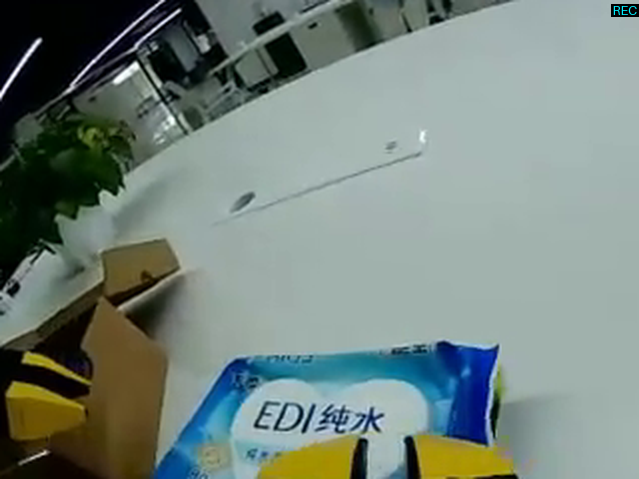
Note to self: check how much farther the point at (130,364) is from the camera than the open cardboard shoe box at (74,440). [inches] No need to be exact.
4
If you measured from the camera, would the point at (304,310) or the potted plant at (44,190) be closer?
point at (304,310)
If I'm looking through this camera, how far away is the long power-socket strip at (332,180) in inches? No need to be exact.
18
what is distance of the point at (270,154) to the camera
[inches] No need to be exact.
26
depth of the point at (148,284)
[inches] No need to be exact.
17
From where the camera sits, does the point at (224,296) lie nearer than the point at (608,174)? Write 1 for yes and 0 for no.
0
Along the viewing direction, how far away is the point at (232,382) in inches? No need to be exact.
10
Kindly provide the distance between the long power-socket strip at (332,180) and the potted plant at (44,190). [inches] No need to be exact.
22
